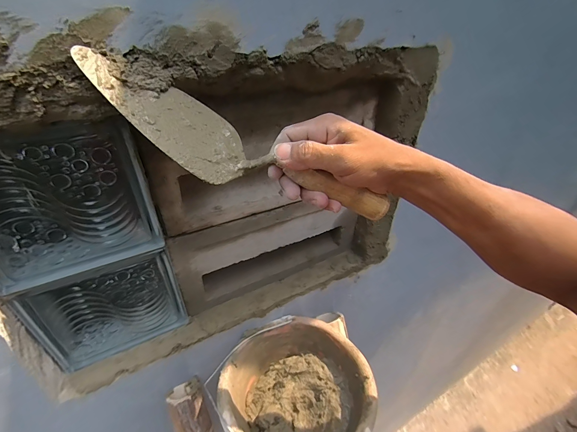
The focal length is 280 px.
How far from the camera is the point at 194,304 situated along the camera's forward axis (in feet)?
1.720

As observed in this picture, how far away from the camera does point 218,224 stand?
45.5 centimetres

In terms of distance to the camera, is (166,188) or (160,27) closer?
(160,27)

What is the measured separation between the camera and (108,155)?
1.053 feet

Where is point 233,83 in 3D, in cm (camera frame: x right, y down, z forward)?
(-6.2, -14.9, 31.9)

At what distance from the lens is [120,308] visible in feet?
1.444

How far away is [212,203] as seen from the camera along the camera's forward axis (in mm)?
450

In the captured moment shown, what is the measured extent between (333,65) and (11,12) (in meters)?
0.297

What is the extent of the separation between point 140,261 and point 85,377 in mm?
221

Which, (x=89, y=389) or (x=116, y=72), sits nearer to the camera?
(x=116, y=72)

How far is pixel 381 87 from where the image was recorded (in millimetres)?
441

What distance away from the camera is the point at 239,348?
53.0cm

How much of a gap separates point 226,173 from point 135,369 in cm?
40.1

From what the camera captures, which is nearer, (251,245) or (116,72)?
(116,72)

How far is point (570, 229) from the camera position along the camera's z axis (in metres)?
0.273

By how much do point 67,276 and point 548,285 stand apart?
22.13 inches

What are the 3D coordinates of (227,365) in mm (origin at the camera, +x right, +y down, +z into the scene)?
(-109, 268, 508)

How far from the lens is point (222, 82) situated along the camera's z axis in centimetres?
31.1

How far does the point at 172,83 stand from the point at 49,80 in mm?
95

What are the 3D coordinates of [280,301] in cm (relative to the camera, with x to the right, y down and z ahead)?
(-1.6, 17.3, 57.3)

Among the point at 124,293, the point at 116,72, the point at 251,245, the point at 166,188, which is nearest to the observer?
the point at 116,72

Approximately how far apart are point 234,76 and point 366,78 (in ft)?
0.694

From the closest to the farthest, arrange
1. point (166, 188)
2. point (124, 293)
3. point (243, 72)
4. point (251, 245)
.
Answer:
point (243, 72)
point (166, 188)
point (124, 293)
point (251, 245)
